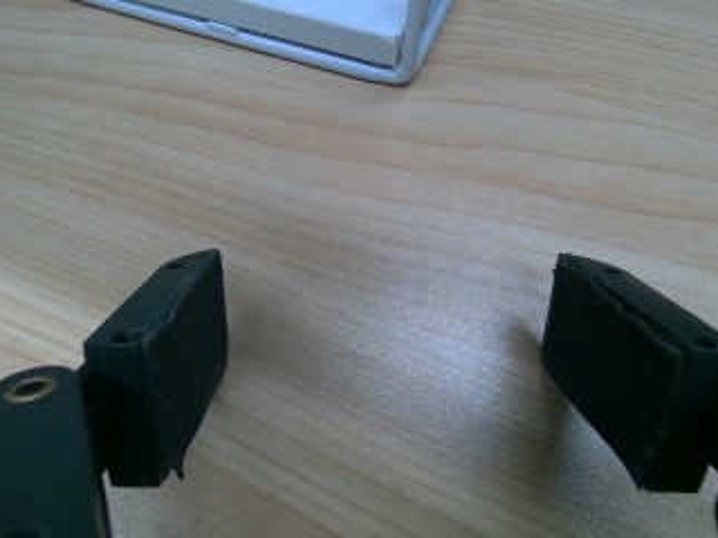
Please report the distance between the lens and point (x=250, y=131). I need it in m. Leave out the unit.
0.134
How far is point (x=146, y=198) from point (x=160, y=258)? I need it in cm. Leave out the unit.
1.9
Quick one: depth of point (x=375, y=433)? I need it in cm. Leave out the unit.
9.7
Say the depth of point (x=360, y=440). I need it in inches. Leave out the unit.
3.8
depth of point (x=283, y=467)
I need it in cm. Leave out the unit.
9.4
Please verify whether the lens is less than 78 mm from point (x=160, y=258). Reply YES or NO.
NO
